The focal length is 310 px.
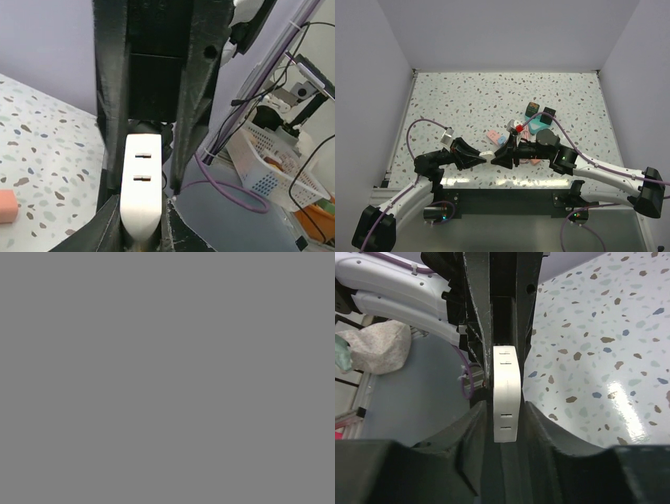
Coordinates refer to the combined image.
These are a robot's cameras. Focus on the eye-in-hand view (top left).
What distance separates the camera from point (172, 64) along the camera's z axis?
206 millimetres

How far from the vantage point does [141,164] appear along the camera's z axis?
0.13 metres

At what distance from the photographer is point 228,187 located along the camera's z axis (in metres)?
0.82

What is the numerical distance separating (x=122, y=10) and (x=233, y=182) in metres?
0.75

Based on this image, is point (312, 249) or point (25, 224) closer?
point (25, 224)

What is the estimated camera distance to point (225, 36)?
0.18m

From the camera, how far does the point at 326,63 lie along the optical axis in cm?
245.4

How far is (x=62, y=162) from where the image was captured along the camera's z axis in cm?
56.1

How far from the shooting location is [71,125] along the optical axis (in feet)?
2.27

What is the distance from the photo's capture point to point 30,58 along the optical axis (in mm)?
753

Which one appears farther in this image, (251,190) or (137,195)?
(251,190)

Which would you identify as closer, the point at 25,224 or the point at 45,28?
the point at 25,224

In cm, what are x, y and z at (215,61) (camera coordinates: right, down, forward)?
(2.8, -3.7, 18.5)

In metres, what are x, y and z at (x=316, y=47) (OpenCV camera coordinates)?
(1.109, -0.580, 2.391)

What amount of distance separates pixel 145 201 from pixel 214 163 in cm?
81.0

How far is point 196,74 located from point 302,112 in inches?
53.37

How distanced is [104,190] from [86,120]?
25.3 centimetres

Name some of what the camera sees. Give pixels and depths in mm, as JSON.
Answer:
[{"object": "plug", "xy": [142, 184], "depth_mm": 127}]
